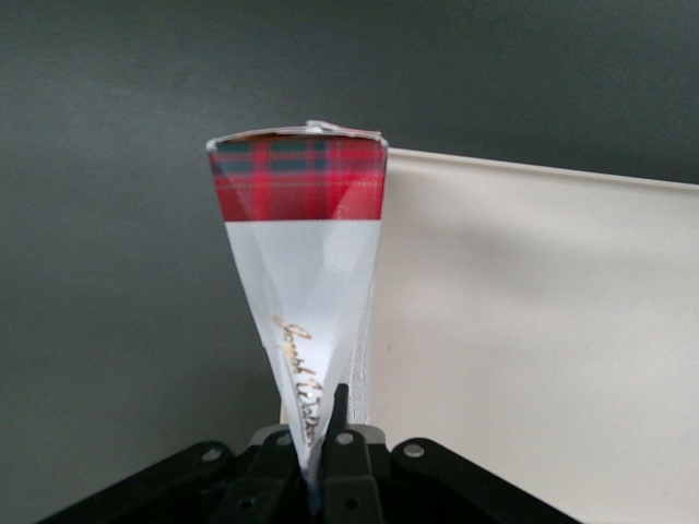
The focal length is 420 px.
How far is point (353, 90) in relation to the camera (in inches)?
9.92

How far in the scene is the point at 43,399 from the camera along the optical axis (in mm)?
291

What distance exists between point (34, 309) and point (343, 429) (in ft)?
0.84

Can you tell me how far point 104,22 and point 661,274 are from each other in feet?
1.25

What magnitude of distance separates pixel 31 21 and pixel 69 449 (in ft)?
0.91

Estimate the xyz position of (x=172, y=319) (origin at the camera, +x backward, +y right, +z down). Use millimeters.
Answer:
(-280, -120, 34)

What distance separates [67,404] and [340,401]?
9.85 inches

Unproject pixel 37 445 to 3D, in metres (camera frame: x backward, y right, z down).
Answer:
(-0.299, -0.223, 0.126)

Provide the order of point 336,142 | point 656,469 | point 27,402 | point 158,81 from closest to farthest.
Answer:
point 336,142 < point 158,81 < point 27,402 < point 656,469

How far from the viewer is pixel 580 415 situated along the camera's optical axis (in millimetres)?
303

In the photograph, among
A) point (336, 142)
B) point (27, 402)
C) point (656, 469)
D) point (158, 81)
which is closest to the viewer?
point (336, 142)

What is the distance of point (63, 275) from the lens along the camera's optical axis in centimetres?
27.1

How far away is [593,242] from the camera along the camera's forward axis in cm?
27.6

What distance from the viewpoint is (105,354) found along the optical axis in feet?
0.93

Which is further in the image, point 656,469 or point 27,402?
point 656,469

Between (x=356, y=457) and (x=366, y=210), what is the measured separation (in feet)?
0.22

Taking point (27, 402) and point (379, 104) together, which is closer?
point (379, 104)

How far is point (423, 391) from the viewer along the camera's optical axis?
295 millimetres

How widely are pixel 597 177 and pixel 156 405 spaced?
32.9 cm

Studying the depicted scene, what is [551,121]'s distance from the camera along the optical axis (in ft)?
0.85

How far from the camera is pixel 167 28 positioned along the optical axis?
0.792 ft

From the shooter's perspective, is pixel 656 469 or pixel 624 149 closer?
pixel 624 149

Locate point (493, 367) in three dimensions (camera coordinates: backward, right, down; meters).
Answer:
(-0.293, 0.097, 0.069)
